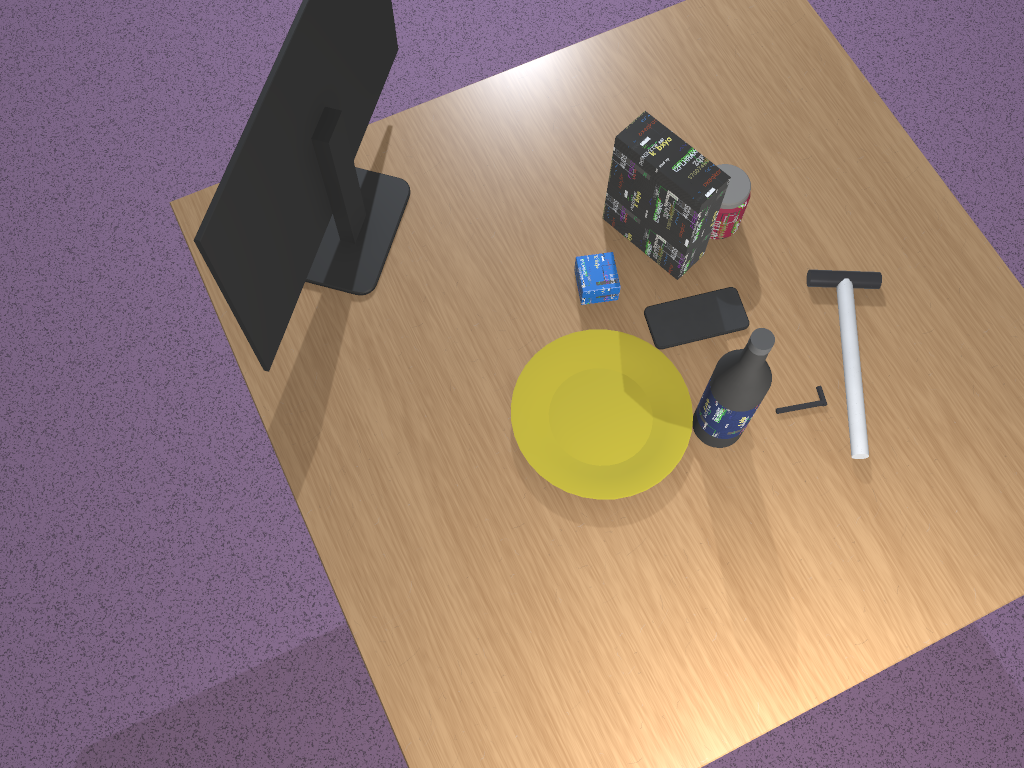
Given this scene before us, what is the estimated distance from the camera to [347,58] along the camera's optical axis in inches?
58.93

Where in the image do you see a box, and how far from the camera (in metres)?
[663, 194], 1.517 metres

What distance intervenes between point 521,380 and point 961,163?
1.615 metres

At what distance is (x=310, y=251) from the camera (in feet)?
5.104

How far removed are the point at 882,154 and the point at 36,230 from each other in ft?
6.314

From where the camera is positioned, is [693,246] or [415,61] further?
[415,61]

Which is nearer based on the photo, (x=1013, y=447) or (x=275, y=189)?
(x=275, y=189)

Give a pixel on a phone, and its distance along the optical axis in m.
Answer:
[696,318], 1.633 m

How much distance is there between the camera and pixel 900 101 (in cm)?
269.7

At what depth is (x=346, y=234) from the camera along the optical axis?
1658 mm

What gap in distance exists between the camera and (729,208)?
63.39 inches

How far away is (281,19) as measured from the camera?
2.788 m

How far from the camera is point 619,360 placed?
63.18 inches

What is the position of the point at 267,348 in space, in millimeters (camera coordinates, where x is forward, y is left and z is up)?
(1480, 342, 50)

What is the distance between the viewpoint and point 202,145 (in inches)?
103.77

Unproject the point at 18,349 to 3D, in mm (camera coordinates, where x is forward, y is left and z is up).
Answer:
(2421, 1130, 79)

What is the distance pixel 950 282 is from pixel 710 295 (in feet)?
1.259

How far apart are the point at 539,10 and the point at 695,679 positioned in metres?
1.959

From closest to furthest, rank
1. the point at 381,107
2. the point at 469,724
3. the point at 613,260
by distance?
the point at 469,724 → the point at 613,260 → the point at 381,107
